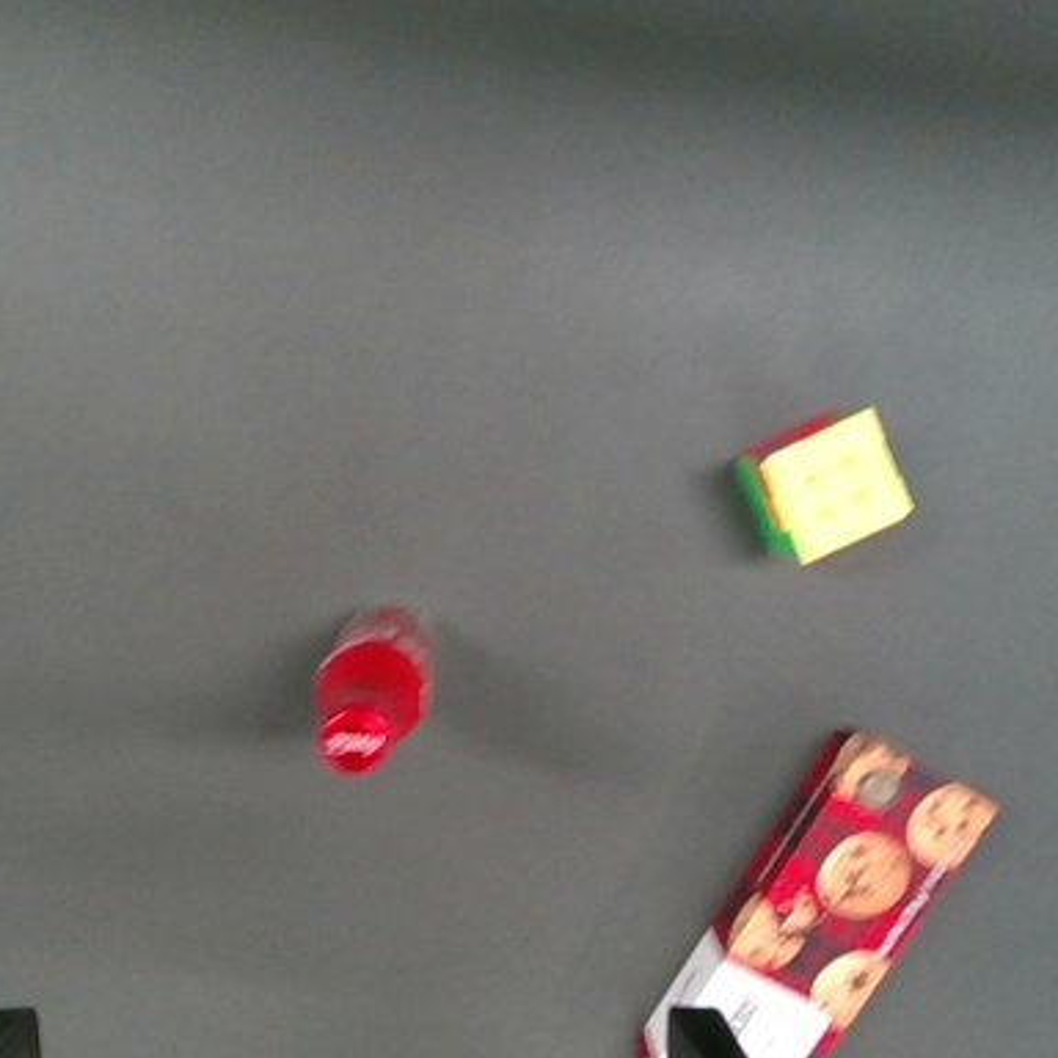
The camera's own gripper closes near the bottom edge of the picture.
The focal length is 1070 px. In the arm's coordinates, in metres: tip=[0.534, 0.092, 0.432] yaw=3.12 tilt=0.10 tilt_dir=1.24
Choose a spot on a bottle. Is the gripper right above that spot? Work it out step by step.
Bottle: pixel (376, 676)
Spot straight below the gripper: (419, 582)
Error right in the picture ≈ -0.016 m
Error up in the picture ≈ -0.022 m
Picture right, in the arm's axes = (cos(yaw), sin(yaw)) = (cos(3.12), sin(3.12)) = (-1.000, 0.022)
Picture up, in the arm's axes = (-sin(yaw), cos(yaw)) = (-0.022, -1.000)
Move = error right × picture right + error up × picture up = -0.016 × (-1.000, 0.022) + (-0.022) × (-0.022, -1.000) = (0.016, 0.022) m
New position = tip + move = (0.534, 0.092) + (0.016, 0.022) = (0.550, 0.114) m
Distance to move = √(0.016² + 0.022²) = 0.027 m
Lined up (within 0.02 m)? 0.027 ≥ 0.02, so no
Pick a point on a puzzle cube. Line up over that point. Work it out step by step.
Puzzle cube: pixel (822, 483)
Spot straight below the gripper: (419, 582)
Error right in the picture ≈ 0.200 m
Error up in the picture ≈ 0.053 m
Picture right, in the arm's axes = (cos(yaw), sin(yaw)) = (cos(3.12), sin(3.12)) = (-1.000, 0.022)
Picture up, in the arm's axes = (-sin(yaw), cos(yaw)) = (-0.022, -1.000)
Move = error right × picture right + error up × picture up = 0.200 × (-1.000, 0.022) + 0.053 × (-0.022, -1.000) = (-0.201, -0.049) m
New position = tip + move = (0.534, 0.092) + (-0.201, -0.049) = (0.333, 0.043) m
Distance to move = √((-0.201)² + (-0.049)²) = 0.207 m
Already lined up (within 0.02 m)? 0.207 ≥ 0.02, so no
